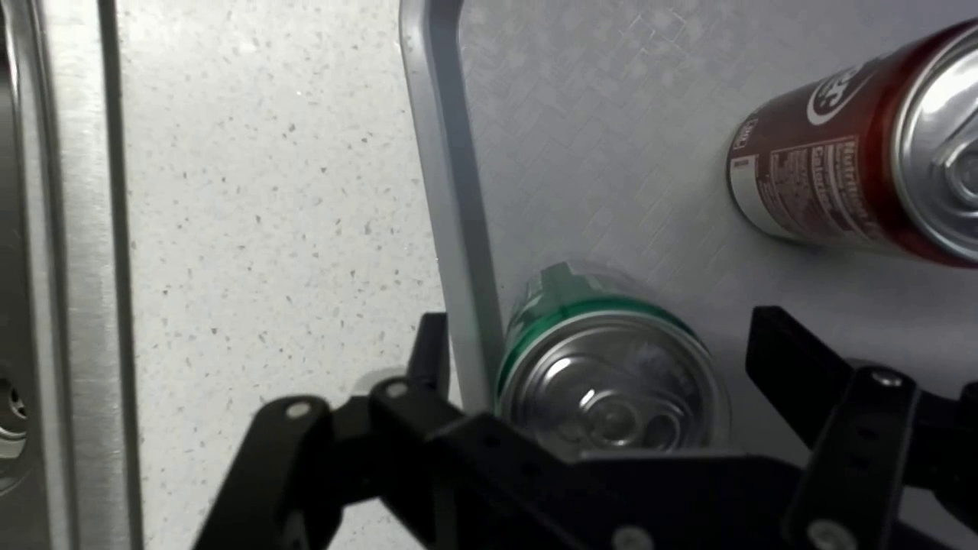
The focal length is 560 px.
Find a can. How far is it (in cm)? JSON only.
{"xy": [609, 384], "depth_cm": 13.5}
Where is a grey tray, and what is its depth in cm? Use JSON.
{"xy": [585, 96], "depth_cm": 22.3}
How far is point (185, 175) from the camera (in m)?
0.239
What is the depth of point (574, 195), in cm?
22.8
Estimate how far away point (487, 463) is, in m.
0.085
